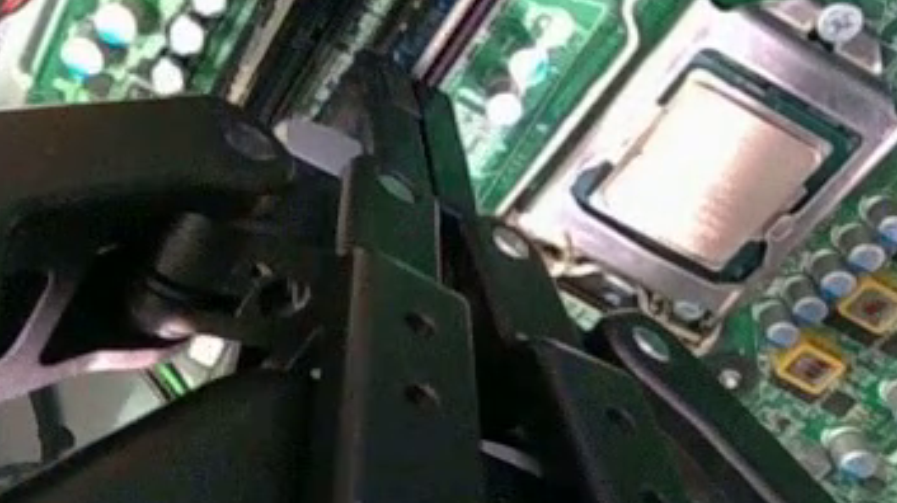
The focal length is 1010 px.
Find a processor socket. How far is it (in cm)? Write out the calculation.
Pixel: (745, 130)
Edge pixels: (609, 268), (822, 49)
Span in pixels = sqrt((822 - 609)**2 + (268 - 49)**2) = 305 px
Actual span ~ 5.5 cm
Distance = focal length * actual span / span in pixels = 1010 * 5.5 / 305 = 18.2 cm
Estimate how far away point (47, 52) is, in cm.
19.8
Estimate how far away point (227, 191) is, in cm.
11.2
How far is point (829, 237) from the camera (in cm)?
18.8
